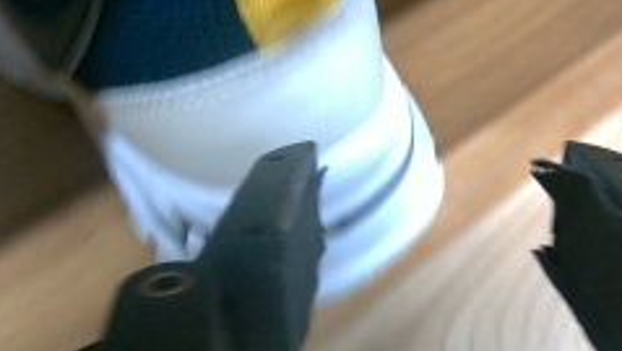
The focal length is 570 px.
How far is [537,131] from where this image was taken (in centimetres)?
18.2

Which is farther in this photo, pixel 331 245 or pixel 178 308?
pixel 331 245

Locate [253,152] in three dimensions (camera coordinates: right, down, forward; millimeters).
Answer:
(-11, -5, 115)

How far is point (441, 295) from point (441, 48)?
3.67 inches

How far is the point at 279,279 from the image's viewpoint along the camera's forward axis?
0.077 m

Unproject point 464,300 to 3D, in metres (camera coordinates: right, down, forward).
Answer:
(0.044, 0.036, 0.156)

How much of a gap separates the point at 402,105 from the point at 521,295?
0.220 feet

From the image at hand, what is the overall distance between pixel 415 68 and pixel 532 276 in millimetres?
84

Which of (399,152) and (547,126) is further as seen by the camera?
(547,126)

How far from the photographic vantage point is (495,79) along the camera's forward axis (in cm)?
19.4

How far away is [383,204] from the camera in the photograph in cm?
13.3

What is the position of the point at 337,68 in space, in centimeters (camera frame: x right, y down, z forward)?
(0.6, -2.1, 11.5)

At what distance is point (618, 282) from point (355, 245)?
65 millimetres

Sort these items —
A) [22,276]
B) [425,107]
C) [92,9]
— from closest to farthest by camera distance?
[92,9]
[22,276]
[425,107]

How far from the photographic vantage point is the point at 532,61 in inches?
7.76

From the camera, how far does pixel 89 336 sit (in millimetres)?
158

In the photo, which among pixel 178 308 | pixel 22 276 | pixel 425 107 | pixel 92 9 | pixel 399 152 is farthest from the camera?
pixel 425 107

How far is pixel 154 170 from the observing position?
0.428 ft

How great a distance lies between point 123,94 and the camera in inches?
4.60

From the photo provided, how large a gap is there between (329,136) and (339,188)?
0.040ft

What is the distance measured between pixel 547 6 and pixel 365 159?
0.130 meters

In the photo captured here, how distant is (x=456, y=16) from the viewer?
210 mm

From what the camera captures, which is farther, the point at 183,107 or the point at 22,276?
the point at 22,276
